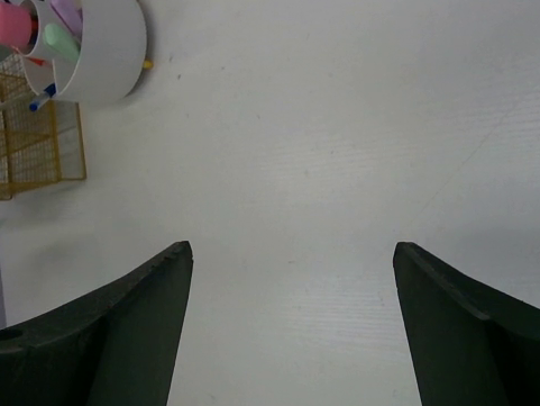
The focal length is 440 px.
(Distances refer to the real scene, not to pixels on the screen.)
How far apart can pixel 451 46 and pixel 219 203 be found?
279 mm

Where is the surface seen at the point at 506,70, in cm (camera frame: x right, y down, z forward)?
(16.7, -9.3, 29.5)

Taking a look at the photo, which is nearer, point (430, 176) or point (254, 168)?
point (430, 176)

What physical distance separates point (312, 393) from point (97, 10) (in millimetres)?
443

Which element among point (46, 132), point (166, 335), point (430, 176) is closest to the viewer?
point (166, 335)

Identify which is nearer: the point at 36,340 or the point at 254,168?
the point at 36,340

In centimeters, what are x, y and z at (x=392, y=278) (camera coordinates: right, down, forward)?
(10.2, 6.2, 36.3)

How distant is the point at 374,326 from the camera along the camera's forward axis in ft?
1.24

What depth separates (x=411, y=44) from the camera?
337 mm

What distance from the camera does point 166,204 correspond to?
54.1 cm

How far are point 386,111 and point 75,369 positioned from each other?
32.5cm

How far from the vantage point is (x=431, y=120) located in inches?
13.07

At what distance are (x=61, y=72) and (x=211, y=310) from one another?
31.5 centimetres

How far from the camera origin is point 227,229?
480 millimetres

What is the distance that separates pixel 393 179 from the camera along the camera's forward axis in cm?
35.6

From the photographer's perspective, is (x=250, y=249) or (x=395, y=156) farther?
(x=250, y=249)

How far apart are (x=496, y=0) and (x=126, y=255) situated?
51.3cm

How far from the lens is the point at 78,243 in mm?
680

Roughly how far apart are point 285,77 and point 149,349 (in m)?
0.34

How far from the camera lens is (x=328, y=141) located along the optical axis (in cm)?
39.2

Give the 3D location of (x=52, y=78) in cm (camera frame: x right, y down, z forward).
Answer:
(-26.2, -15.1, 54.0)

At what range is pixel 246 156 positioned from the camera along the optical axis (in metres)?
0.45

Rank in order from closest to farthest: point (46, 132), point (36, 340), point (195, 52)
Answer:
point (36, 340), point (195, 52), point (46, 132)
